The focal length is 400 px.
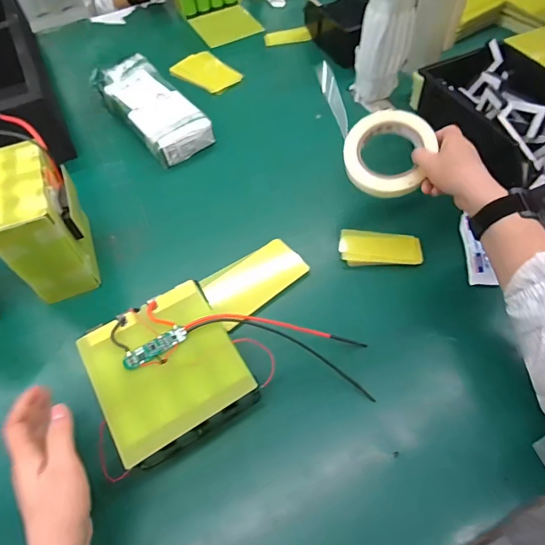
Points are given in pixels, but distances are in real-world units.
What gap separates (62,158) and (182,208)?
20.7 centimetres

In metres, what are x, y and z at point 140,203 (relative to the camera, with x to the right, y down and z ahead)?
(-0.205, -0.107, 0.625)

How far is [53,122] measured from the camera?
0.633m

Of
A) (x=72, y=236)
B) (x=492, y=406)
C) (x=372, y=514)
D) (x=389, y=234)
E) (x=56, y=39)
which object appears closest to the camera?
(x=372, y=514)

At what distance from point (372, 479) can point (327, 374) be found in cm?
11.0

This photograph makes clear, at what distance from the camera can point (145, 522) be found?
38.8 cm

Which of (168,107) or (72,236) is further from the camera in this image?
(168,107)

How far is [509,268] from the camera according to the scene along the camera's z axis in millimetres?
418

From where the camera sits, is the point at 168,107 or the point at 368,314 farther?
the point at 168,107

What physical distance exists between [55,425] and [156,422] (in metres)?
0.084

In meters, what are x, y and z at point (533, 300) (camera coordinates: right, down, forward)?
(0.245, 0.026, 0.381)

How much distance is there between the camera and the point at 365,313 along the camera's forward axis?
495mm

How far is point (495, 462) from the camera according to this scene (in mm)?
409

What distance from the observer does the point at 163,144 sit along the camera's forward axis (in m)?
0.643

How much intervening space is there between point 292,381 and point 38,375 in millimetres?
369

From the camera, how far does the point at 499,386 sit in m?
0.448

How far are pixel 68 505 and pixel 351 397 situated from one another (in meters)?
0.280

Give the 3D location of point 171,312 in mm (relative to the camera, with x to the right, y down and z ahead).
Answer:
(-107, 43, 429)

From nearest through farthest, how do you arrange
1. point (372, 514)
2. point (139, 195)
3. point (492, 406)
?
point (372, 514) < point (492, 406) < point (139, 195)

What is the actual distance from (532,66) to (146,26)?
84.7cm

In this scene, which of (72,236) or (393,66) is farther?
(393,66)

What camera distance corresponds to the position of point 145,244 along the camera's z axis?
1.966 ft

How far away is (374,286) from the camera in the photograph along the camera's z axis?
0.516 m
